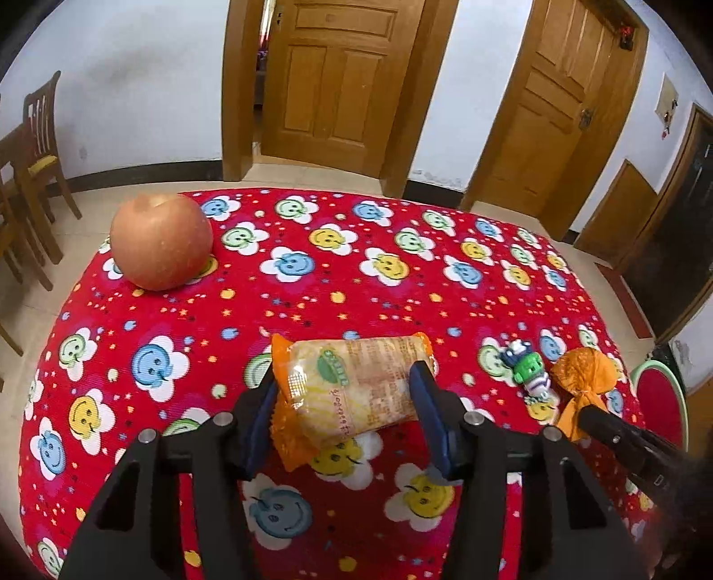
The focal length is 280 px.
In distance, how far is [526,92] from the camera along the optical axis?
1.070 m

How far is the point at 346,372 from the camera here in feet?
0.362

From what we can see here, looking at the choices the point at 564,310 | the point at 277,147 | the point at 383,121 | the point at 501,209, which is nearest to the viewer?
the point at 564,310

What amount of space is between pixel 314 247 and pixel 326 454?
150 millimetres

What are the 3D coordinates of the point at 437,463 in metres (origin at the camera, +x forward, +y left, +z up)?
(0.068, -0.024, -0.051)

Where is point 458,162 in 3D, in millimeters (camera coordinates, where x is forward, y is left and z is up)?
(1282, -540, 676)

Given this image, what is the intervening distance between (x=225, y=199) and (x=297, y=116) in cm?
145.1

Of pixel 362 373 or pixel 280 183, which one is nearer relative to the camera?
pixel 362 373

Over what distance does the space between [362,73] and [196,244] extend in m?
1.463

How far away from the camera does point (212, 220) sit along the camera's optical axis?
21.5 centimetres

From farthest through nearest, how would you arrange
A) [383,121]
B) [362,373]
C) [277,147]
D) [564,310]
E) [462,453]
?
[277,147]
[383,121]
[564,310]
[362,373]
[462,453]

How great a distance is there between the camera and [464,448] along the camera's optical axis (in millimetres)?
65

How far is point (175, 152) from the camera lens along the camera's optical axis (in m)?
1.111

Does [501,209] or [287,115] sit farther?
[501,209]

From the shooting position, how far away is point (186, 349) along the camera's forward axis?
0.135m

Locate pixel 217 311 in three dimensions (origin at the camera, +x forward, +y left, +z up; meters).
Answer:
(0.157, 0.087, -0.013)

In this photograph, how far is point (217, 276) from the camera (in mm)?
177

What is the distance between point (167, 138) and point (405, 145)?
1.249 metres

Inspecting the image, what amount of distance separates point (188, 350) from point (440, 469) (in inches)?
5.57

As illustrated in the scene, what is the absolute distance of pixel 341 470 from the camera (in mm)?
111

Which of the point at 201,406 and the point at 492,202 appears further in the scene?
the point at 492,202

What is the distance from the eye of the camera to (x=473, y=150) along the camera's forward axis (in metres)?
1.215

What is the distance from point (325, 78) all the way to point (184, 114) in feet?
2.492
